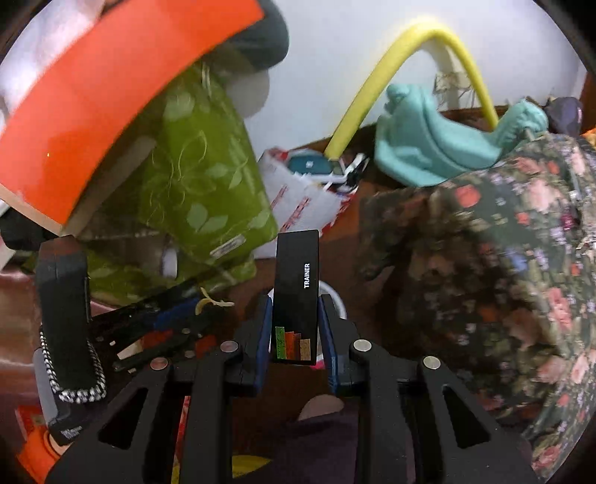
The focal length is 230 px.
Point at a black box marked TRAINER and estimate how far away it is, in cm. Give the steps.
Location: (298, 283)
Opposite edges: (274, 296), (318, 297)
Apparent size = sqrt((318 - 274)**2 + (297 - 296)**2) = 44 px
Real size ~ 2.3 cm
Depth = focal length * real size / apparent size = 230 * 2.3 / 44 = 12.0 cm
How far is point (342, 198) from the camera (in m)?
0.641
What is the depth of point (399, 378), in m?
0.062
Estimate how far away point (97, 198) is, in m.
0.174
